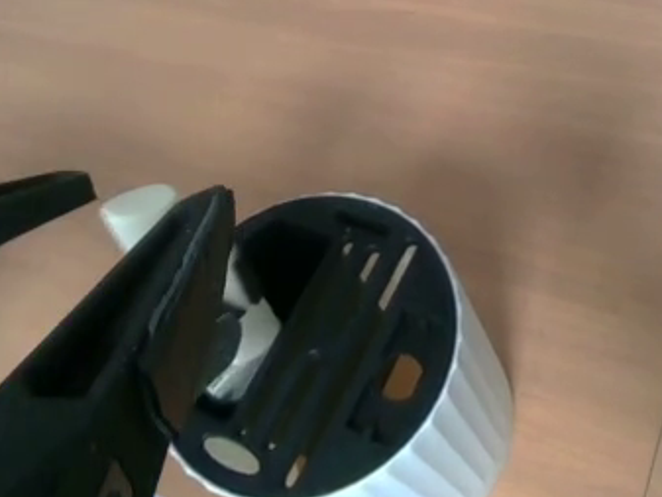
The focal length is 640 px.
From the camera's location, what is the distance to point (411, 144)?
56.4 cm

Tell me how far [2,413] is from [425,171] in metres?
0.485

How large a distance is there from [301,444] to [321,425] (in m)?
0.012

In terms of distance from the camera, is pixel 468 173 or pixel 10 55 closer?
pixel 468 173

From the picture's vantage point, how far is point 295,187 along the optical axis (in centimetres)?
58.7

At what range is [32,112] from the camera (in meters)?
0.788

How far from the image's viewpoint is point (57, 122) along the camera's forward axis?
76.2 centimetres

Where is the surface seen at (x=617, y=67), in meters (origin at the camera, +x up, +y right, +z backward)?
(0.157, 0.248, -0.518)

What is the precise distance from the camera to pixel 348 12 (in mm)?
676

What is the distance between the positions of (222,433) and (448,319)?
113mm

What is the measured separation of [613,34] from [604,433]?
351mm

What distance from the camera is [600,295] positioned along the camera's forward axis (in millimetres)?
441

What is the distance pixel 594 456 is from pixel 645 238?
163 millimetres

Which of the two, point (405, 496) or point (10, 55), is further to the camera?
point (10, 55)

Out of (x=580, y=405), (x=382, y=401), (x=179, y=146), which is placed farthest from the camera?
(x=179, y=146)

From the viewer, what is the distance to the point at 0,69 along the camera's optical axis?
85.8 cm

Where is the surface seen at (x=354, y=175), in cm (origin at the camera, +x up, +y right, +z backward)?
(6.5, 2.2, -57.1)

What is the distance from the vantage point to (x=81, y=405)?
8.4 centimetres

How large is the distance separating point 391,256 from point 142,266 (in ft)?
0.688

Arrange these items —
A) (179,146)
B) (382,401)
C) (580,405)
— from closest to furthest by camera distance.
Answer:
1. (382,401)
2. (580,405)
3. (179,146)

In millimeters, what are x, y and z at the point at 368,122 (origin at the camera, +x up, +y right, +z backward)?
(118, 36, -595)

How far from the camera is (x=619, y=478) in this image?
386mm
